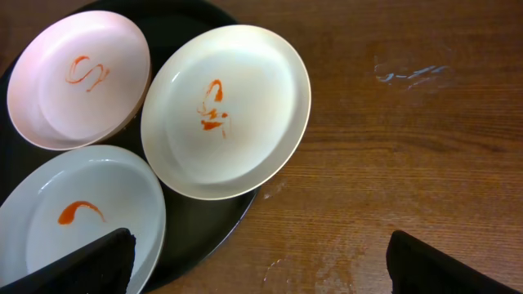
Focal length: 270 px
To be in the horizontal centre of the wrist-camera image, the round tray located at (172, 20) would need to be nudged to the right.
Horizontal side of the top plate located at (227, 104) where the fingertips appear: right
The answer for where the top plate located at (227, 104) is vertically in the image relative to the round tray located at (172, 20) is down.
